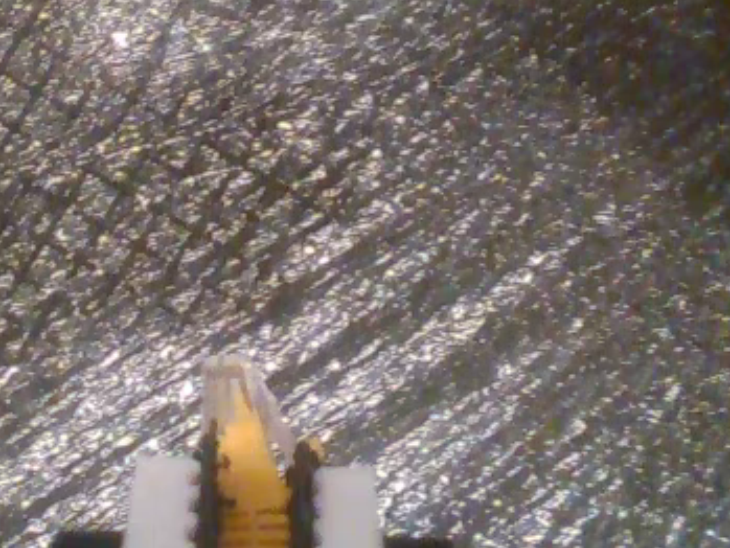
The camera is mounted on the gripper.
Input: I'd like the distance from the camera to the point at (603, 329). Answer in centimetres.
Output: 30.6
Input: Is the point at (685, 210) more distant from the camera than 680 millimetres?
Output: no
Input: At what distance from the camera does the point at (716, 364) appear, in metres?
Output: 0.316
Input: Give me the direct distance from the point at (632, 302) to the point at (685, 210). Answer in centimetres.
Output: 2.4
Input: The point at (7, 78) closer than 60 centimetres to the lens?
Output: yes
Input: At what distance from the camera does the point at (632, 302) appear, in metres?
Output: 0.306
